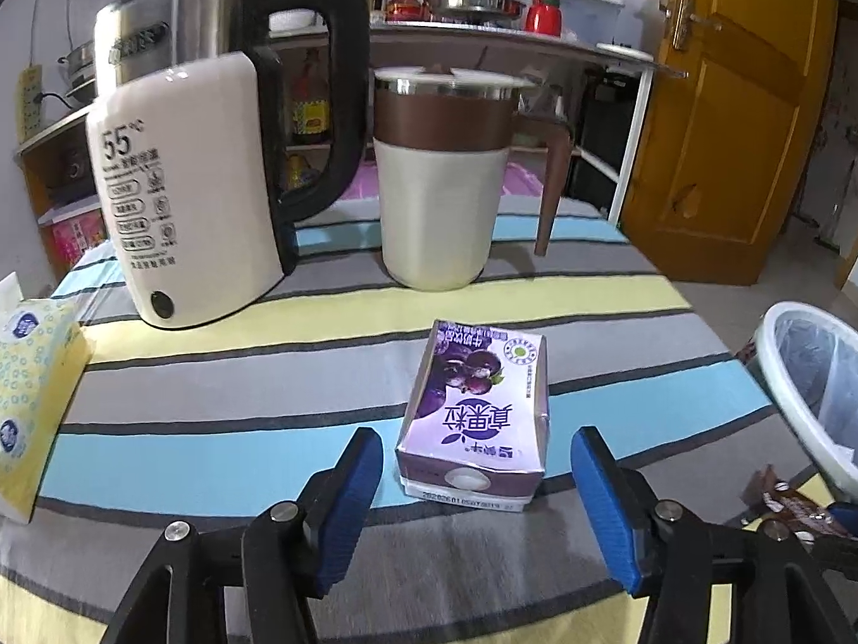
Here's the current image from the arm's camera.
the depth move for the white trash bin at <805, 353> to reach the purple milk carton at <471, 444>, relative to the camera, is closer
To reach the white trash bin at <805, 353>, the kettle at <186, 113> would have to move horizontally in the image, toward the right.
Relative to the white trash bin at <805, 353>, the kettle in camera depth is closer.
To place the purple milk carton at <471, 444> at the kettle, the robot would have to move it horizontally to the left in the image.
